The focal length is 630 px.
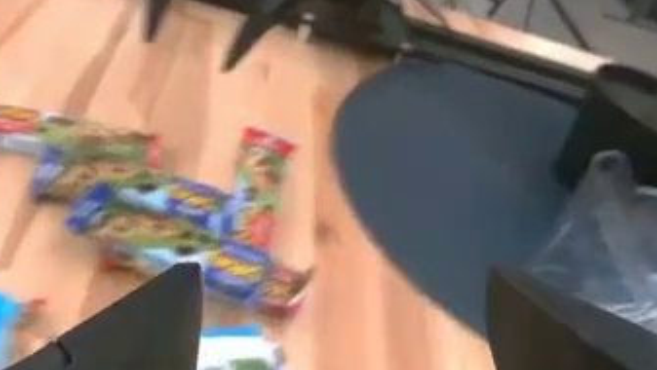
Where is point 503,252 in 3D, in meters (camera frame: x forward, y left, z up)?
(0.504, -0.135, -0.052)

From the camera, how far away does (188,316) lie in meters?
0.090

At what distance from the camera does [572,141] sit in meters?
0.597

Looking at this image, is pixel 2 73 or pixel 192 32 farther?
pixel 192 32

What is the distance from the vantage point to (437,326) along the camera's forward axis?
1.398 feet

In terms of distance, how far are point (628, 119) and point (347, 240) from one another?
26.0 centimetres

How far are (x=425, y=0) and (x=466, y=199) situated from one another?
1.218 ft

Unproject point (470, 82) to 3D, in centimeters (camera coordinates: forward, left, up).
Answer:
(69.6, -15.3, 11.1)

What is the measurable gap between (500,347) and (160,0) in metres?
0.314

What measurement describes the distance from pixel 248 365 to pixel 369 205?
0.623ft

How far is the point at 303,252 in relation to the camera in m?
0.434

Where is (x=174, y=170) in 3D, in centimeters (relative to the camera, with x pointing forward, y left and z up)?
(45.2, 11.1, 1.1)

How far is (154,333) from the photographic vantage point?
0.253ft

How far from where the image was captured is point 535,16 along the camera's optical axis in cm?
370.2

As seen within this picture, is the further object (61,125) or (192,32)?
(192,32)

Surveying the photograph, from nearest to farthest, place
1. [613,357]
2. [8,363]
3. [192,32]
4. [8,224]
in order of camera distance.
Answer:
[613,357] → [8,363] → [8,224] → [192,32]

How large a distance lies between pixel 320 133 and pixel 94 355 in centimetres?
48.1

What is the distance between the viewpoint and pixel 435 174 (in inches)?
21.70

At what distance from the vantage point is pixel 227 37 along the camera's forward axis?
0.612 m

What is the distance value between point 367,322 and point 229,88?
0.249 metres

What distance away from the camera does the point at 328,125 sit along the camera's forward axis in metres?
0.557

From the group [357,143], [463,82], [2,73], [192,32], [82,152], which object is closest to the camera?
[82,152]
